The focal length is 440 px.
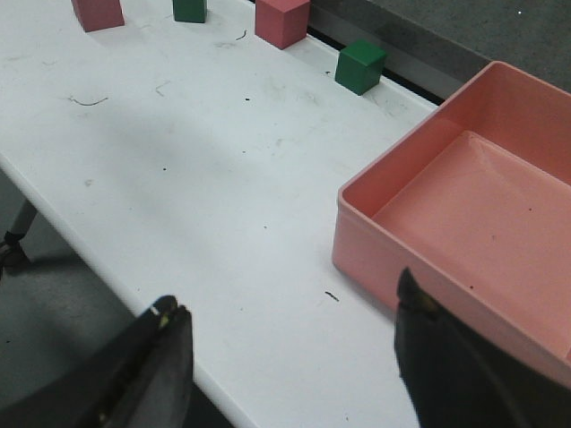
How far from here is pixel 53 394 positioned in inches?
2.82

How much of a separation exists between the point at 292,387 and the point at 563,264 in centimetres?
31.5

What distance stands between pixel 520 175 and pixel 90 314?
1.047m

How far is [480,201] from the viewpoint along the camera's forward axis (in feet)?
1.680

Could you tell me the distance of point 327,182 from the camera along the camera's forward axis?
0.522m

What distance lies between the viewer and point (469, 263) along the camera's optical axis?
462 mm

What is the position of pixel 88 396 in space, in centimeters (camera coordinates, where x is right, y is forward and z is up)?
(-3.1, 7.0, -2.9)

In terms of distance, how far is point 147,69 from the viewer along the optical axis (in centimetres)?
62.1

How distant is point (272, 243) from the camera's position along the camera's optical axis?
465 millimetres

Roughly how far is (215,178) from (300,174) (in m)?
0.101

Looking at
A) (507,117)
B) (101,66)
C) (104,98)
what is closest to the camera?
(507,117)

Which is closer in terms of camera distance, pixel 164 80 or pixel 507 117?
pixel 507 117

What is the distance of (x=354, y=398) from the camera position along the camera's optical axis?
0.376 metres

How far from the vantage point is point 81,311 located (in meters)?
1.159

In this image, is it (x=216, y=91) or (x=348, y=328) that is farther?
(x=216, y=91)

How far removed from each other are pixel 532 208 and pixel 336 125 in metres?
0.253

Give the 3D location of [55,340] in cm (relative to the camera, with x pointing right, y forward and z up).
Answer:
(-57.3, 111.2, -31.5)

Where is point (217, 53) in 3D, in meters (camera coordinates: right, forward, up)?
(-0.102, 0.659, 0.241)

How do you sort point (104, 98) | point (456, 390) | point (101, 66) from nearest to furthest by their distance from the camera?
point (456, 390)
point (104, 98)
point (101, 66)

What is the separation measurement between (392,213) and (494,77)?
0.676 feet

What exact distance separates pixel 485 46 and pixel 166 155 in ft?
1.352

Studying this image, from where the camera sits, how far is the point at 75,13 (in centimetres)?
67.2

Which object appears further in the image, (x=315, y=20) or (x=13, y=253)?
(x=13, y=253)
